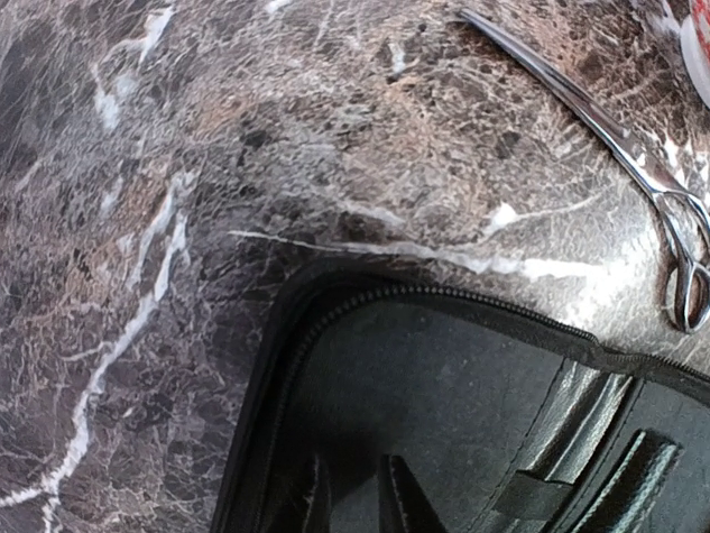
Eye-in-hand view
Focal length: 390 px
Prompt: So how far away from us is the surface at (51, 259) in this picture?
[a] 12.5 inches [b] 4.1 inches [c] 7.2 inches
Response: [b] 4.1 inches

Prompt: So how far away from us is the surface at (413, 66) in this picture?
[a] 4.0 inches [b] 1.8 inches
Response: [a] 4.0 inches

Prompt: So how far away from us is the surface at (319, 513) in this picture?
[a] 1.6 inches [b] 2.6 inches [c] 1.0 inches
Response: [b] 2.6 inches

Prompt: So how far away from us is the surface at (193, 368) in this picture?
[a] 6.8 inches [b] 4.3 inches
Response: [b] 4.3 inches

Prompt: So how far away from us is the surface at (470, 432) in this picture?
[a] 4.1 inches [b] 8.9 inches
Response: [a] 4.1 inches

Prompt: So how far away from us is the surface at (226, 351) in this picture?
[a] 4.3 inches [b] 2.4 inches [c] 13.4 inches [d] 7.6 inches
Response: [a] 4.3 inches

